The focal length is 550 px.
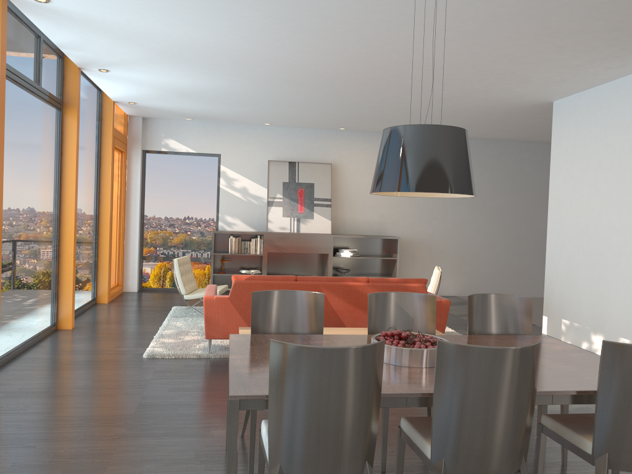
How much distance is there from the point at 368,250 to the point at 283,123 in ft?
9.42

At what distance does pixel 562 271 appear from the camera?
23.2ft

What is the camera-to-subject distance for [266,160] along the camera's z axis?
10.3 m

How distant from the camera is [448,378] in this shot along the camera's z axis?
7.43 ft

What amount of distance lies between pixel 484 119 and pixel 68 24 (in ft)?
20.6

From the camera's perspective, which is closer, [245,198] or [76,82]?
[76,82]

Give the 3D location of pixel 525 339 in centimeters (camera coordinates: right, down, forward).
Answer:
(138, 70, 360)

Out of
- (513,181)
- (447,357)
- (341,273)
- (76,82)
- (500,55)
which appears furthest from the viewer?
(513,181)

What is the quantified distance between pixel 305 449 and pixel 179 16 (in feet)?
12.8

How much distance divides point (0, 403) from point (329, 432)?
3.07 m

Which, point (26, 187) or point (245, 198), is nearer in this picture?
point (26, 187)

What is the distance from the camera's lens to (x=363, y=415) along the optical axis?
2.19 meters

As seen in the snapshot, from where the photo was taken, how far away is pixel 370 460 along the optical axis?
2.29 meters

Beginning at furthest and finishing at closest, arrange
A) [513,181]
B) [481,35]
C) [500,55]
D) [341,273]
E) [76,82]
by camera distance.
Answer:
[513,181], [341,273], [76,82], [500,55], [481,35]

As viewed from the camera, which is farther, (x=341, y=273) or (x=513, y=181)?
(x=513, y=181)

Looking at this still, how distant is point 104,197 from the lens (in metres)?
8.48

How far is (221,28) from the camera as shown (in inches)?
196

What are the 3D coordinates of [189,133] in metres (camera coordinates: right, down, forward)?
(-2.33, -1.81, 10.05)

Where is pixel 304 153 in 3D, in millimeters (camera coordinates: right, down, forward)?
(-217, -1486, 10392)

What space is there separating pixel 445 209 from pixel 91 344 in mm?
7236

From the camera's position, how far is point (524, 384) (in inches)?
89.0

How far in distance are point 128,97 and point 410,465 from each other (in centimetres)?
682

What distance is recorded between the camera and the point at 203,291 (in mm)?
7728
